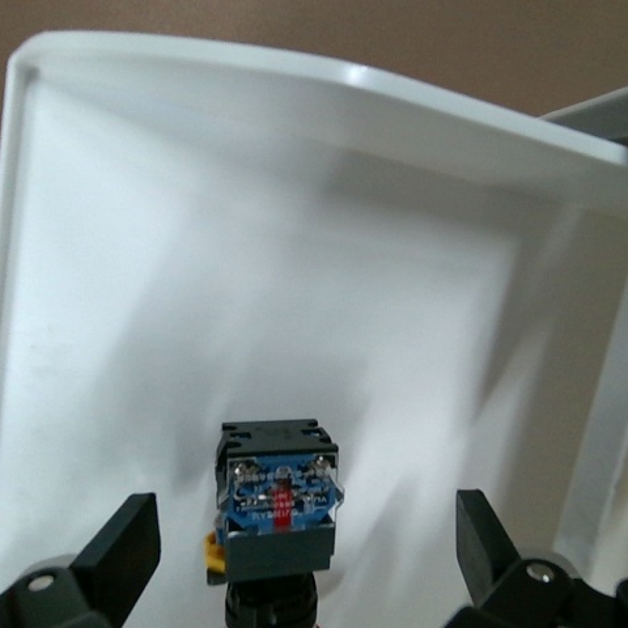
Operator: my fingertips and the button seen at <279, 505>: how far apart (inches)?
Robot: 0.8 inches
